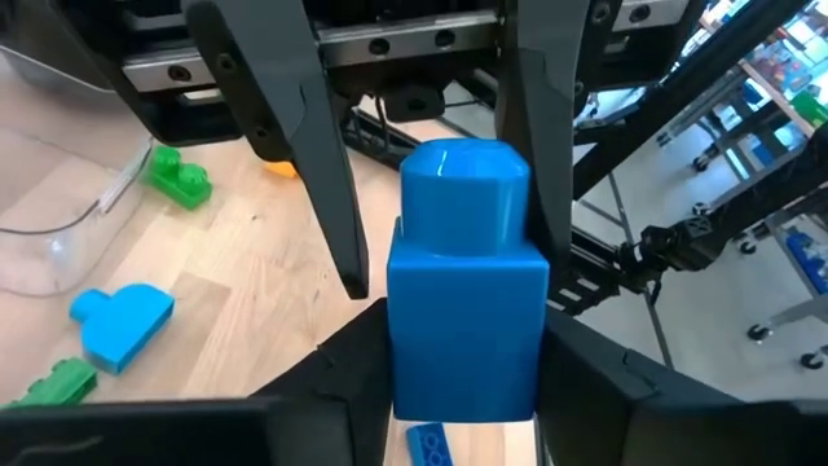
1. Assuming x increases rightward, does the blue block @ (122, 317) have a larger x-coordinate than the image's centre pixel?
No.
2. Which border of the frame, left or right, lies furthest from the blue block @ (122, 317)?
Right.
